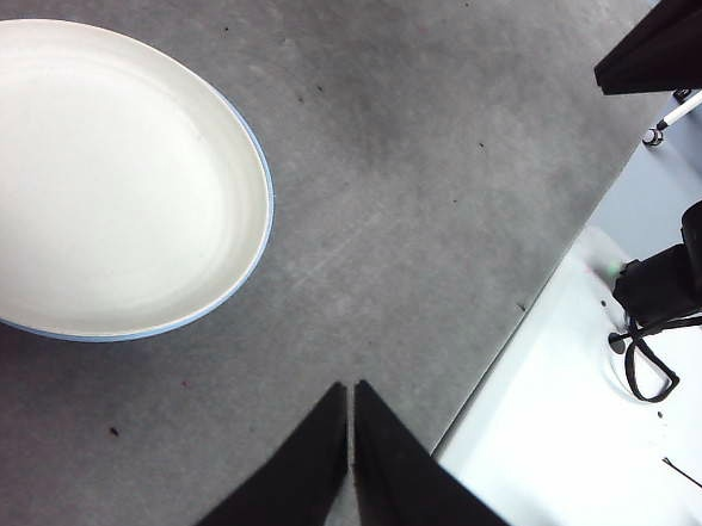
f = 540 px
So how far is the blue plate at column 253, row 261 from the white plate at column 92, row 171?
The direct distance between the blue plate at column 253, row 261 and the white plate at column 92, row 171 works out to 112 millimetres.

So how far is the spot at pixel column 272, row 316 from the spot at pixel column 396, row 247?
The direct distance between the spot at pixel column 272, row 316 and the spot at pixel column 396, row 247 works out to 119 millimetres.

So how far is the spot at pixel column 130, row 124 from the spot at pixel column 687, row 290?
The direct distance between the spot at pixel column 130, row 124 and the spot at pixel column 687, row 290 works out to 452 millimetres.

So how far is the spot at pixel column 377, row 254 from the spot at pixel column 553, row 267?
The direct distance between the spot at pixel column 377, row 254 and the spot at pixel column 553, row 267 works out to 179 millimetres.

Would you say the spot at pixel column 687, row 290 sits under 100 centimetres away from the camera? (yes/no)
yes

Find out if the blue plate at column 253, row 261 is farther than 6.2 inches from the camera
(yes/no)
yes

